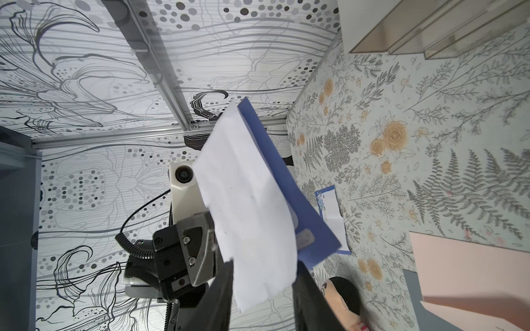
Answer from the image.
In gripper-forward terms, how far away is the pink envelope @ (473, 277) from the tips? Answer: 3.4 in
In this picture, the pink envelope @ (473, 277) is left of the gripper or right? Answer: right
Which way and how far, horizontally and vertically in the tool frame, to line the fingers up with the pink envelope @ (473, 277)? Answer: 10.2 in to the right, 5.1 in down
